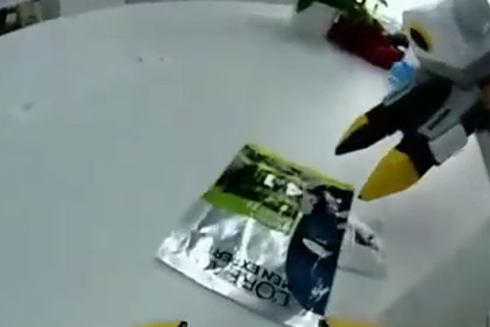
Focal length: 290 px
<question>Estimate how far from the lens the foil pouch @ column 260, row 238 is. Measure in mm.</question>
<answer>~210 mm.</answer>
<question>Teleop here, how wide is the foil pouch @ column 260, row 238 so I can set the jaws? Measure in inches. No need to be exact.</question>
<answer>~5 in.</answer>
